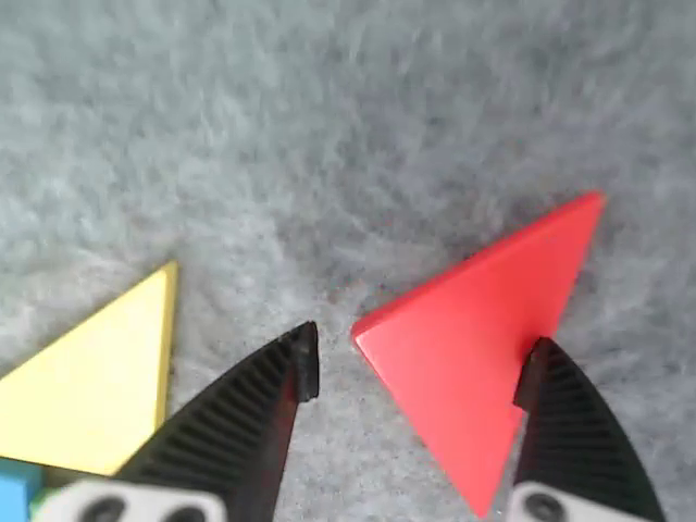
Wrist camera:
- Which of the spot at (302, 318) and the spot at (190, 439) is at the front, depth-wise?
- the spot at (190, 439)
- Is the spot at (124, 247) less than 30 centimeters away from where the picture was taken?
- yes
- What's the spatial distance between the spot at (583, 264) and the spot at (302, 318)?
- 7.8 centimeters
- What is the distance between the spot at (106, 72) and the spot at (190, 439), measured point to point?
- 9.7 centimeters
